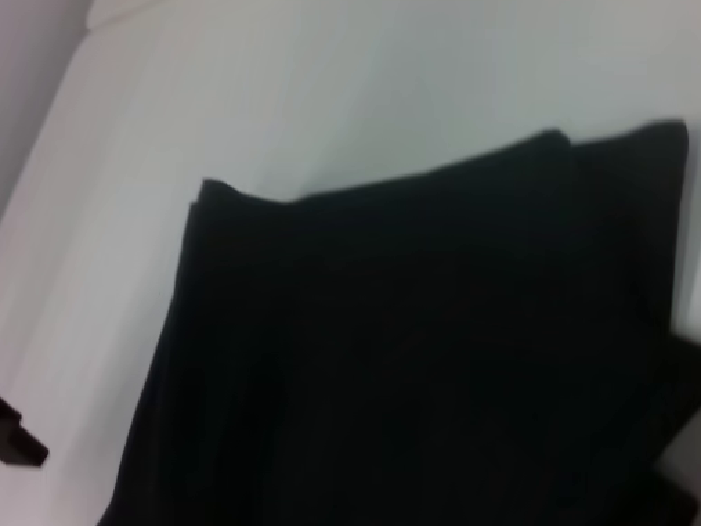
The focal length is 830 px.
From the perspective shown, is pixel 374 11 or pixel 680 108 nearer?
pixel 680 108

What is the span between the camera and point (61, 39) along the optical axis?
0.889 metres

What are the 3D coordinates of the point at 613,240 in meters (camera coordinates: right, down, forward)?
(0.087, -0.008, 0.275)

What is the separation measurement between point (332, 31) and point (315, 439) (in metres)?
0.239

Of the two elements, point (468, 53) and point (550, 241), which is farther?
point (468, 53)

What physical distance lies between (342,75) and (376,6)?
41mm

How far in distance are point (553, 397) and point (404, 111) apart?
174 millimetres

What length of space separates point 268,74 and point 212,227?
0.122 metres

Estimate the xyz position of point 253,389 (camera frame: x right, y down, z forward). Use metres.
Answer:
(-0.043, 0.057, 0.379)

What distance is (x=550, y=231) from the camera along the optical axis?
0.964 ft

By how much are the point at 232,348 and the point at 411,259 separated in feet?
0.345

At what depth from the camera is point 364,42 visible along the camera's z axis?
442 mm

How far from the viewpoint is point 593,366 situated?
26.2 centimetres

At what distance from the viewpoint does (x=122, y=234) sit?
0.575m

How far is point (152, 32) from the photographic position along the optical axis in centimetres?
68.3

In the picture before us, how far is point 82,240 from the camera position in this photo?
624 millimetres

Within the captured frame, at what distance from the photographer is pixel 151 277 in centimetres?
51.7

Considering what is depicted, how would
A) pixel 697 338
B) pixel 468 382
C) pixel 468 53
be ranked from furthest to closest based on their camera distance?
pixel 468 53 → pixel 468 382 → pixel 697 338

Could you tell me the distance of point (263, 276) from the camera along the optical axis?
1.327 ft

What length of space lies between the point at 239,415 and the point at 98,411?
161 millimetres

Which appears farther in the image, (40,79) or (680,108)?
(40,79)

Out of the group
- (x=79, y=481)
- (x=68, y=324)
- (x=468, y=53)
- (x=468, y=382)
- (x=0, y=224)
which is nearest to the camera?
(x=468, y=382)

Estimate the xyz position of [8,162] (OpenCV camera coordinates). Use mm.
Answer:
(-342, -101, 869)
